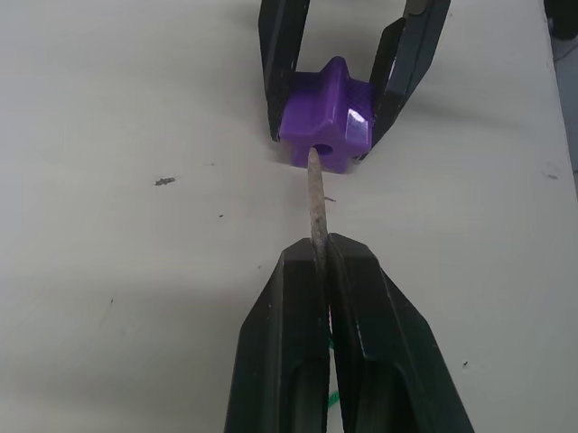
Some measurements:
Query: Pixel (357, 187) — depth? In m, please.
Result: 0.136 metres
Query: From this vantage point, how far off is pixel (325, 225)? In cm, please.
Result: 10.8 centimetres
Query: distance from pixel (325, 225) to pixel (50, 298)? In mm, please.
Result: 89 millimetres
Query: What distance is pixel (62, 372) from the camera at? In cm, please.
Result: 10.3 centimetres
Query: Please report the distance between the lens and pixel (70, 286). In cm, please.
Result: 11.3 centimetres
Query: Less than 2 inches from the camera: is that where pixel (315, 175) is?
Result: Nope
